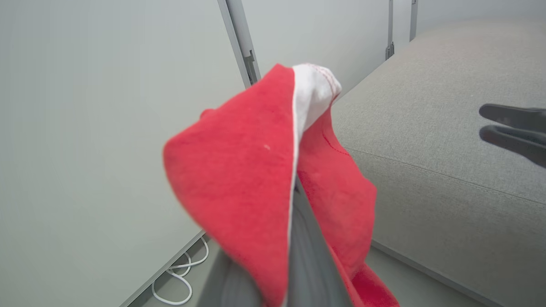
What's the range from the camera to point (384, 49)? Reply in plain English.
Roughly 53.3 inches from the viewpoint.
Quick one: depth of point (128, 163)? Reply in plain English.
20.3 inches.
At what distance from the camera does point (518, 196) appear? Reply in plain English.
Estimated at 11.0 inches.
